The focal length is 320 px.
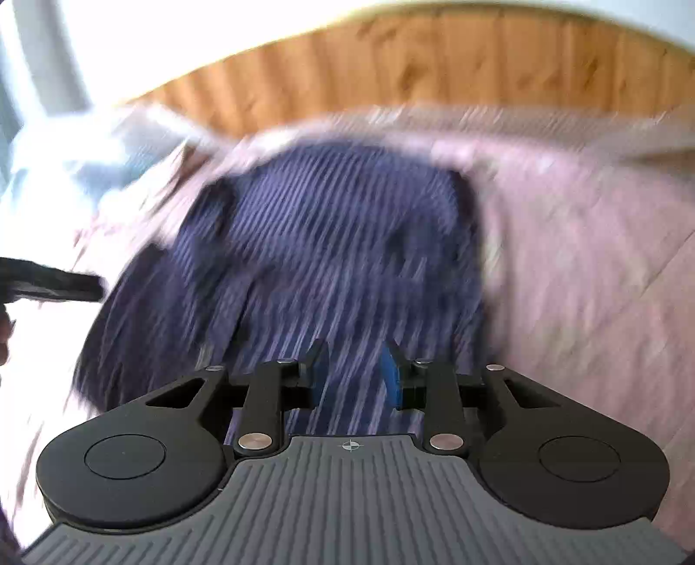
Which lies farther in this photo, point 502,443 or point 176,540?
point 502,443

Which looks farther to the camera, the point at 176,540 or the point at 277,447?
the point at 277,447

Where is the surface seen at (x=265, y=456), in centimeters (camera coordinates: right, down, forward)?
(-1.8, 3.2, 5.7)

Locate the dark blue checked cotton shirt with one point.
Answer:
(339,244)

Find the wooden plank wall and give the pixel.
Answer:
[391, 70]

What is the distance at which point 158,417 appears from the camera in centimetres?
6.2

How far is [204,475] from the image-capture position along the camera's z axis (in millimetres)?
49

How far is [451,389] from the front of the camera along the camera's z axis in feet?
0.267

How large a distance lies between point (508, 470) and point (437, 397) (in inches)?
1.17

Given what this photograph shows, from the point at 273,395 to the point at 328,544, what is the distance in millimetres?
46

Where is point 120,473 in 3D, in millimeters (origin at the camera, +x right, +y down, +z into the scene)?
(-46, 34, 44)

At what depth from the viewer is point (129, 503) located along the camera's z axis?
0.038m

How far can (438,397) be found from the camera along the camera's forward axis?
0.078 meters

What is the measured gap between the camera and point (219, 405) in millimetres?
79

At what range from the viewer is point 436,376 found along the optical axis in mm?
89

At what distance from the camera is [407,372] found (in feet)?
0.317

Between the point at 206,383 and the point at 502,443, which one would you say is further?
the point at 206,383

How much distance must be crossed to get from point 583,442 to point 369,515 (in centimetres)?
4.9

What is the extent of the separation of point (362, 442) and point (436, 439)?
0.015 meters
